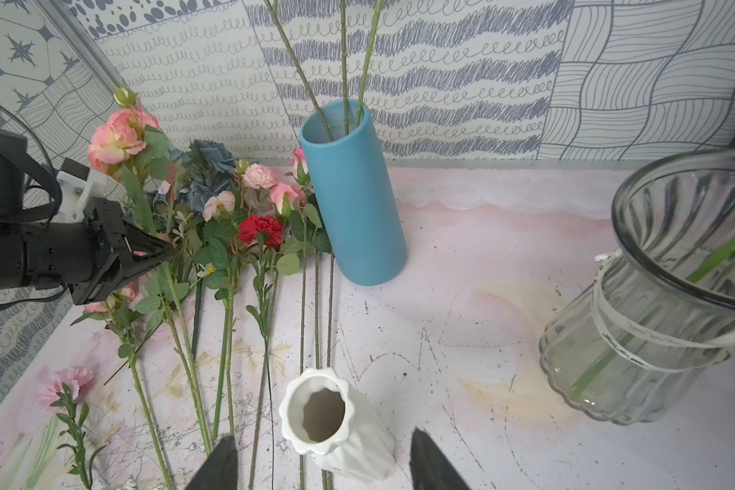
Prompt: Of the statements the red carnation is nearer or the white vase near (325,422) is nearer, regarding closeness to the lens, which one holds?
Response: the white vase is nearer

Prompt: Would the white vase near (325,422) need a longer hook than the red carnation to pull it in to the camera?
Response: no

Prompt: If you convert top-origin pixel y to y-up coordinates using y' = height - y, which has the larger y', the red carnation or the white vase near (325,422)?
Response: the red carnation

